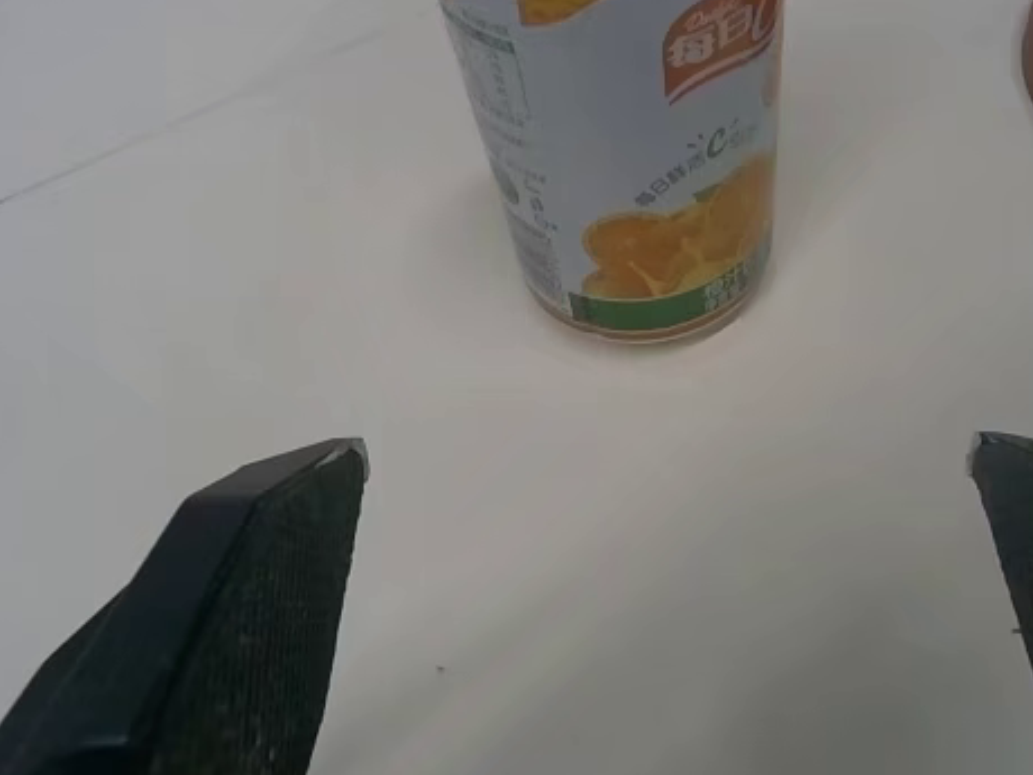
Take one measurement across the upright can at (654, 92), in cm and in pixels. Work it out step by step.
Real size ≈ 5.7 cm
Edges: (468, 92), (778, 92)
Apparent size = 778 − 468 = 310 px
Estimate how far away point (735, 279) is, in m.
0.195
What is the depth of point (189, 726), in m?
0.061
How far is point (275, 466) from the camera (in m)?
0.089
